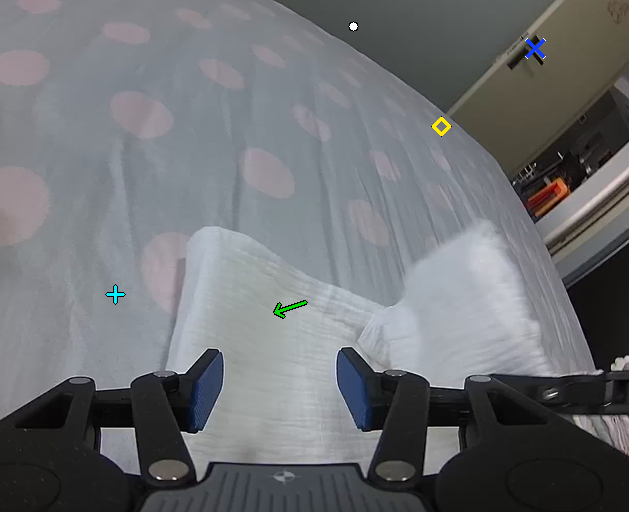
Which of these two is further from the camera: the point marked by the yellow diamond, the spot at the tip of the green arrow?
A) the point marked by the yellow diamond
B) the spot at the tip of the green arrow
A
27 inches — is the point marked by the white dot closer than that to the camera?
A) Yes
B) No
B
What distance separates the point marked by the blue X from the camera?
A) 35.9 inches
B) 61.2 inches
B
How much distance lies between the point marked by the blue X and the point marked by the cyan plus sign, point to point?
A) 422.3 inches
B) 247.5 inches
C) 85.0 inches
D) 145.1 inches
C
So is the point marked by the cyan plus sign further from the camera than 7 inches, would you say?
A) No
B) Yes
B
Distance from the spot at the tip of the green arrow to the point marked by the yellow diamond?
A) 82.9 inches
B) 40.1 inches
B
